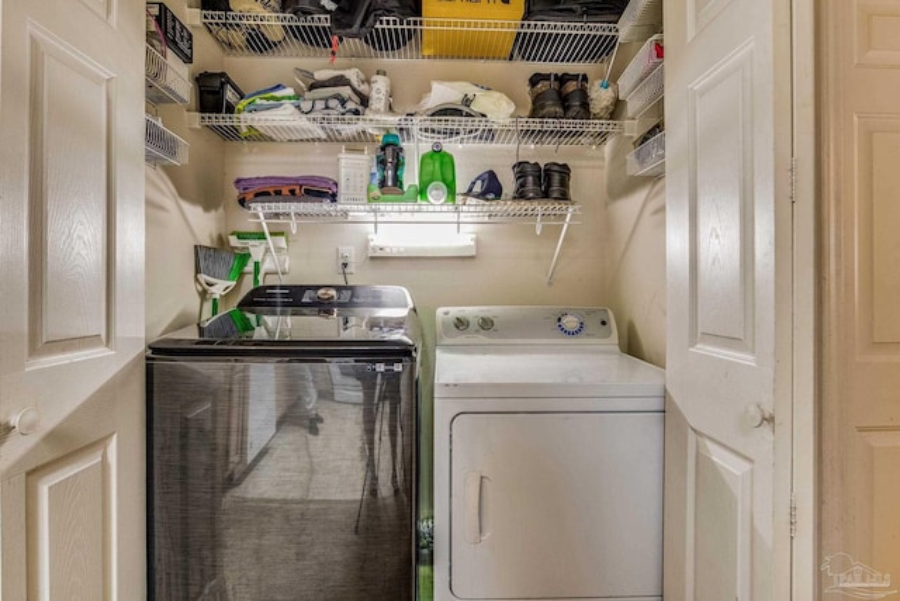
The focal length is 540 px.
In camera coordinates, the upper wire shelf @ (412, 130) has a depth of 6.5ft.
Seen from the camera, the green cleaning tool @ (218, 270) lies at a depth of 6.5ft.
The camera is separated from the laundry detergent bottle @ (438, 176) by 6.5ft.
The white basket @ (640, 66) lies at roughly 5.3ft from the camera.
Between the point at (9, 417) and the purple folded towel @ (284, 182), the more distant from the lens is the purple folded towel @ (284, 182).
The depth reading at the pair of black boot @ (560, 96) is 6.5ft.
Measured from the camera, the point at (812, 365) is 3.5ft away.
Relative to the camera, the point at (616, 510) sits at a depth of 4.7ft.
